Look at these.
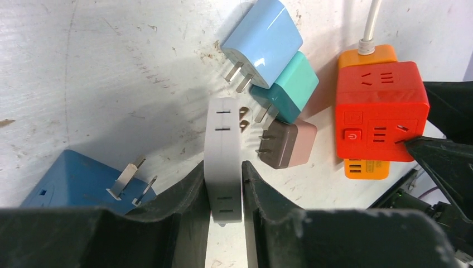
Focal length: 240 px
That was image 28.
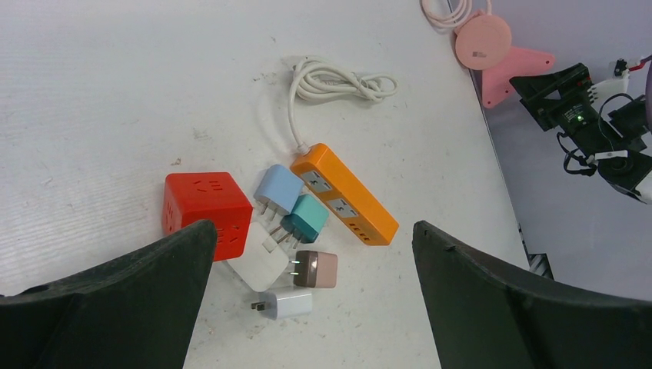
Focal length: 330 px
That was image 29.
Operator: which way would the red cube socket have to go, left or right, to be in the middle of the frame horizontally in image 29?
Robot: Right
